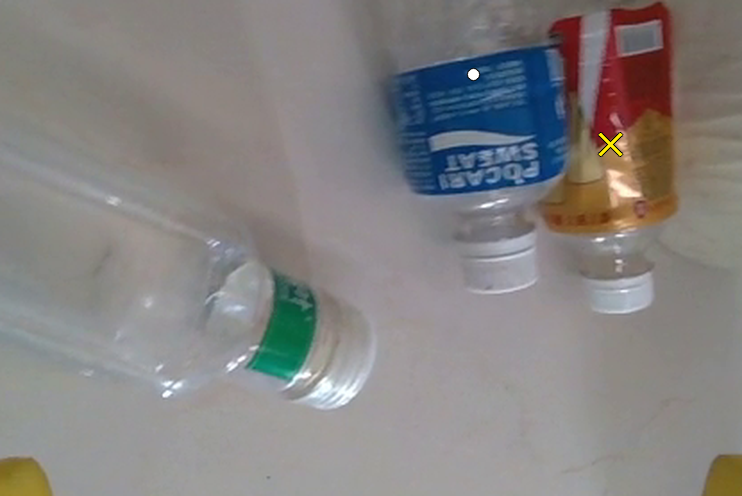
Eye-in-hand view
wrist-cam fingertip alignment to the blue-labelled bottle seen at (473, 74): right 0.034 m, up 0.016 m
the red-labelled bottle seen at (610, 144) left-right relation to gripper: right
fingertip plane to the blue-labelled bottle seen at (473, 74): 0.171 m
